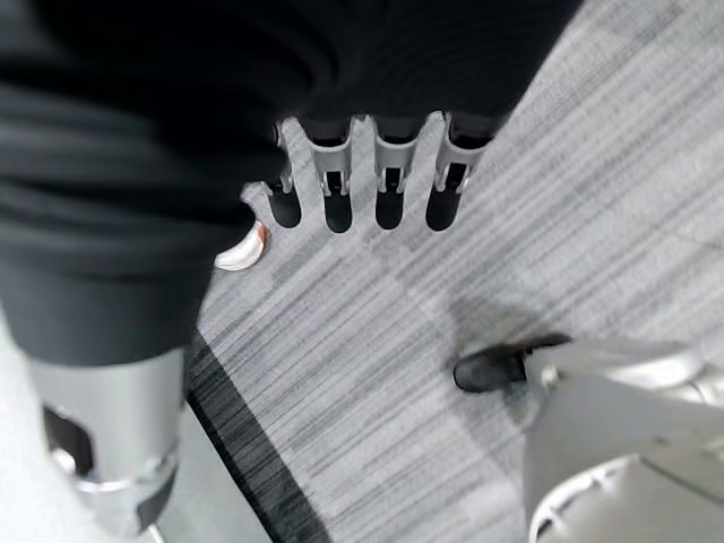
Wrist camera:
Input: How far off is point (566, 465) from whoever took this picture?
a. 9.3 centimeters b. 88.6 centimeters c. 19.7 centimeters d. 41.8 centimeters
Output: c
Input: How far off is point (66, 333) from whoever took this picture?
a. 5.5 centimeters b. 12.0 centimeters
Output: a
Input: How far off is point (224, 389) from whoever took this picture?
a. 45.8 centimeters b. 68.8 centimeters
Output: b
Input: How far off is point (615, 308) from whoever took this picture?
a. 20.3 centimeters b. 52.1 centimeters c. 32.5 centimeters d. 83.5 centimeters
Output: b
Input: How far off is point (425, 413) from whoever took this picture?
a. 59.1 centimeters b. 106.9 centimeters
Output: a
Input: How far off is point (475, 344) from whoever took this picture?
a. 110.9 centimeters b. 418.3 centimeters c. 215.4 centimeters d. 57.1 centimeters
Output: d
